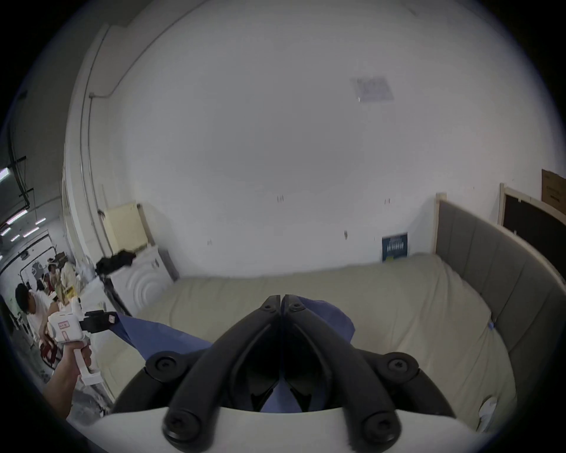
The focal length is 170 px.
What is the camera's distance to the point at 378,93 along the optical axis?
634mm

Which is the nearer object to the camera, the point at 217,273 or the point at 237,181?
the point at 237,181

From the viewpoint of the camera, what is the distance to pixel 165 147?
1046 mm

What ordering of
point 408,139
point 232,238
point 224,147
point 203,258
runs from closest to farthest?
1. point 408,139
2. point 224,147
3. point 232,238
4. point 203,258

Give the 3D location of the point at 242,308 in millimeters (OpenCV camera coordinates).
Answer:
(-215, 436, 806)

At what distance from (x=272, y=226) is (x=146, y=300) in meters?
1.27

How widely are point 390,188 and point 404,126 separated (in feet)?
1.25

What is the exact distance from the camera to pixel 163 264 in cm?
131.3

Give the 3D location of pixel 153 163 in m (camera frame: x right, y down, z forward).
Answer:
(-1.153, -0.559, 1.128)

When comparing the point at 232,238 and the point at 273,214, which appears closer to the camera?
the point at 273,214

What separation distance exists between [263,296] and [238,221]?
51.4cm

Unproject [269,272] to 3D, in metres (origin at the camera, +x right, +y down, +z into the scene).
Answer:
(-0.098, 0.333, 1.174)

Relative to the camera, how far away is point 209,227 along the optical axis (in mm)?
1181

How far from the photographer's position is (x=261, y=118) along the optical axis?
84.0cm

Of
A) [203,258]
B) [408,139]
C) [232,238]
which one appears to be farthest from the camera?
[203,258]

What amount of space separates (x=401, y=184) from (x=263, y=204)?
2.734ft

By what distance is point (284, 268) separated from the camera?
113.2 centimetres

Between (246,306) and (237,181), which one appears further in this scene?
(237,181)

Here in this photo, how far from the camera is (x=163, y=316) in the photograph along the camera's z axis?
806mm

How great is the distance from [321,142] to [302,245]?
62.3cm

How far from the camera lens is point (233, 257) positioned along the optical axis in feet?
3.98

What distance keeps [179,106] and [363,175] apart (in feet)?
4.58

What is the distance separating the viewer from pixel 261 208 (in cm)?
102.8
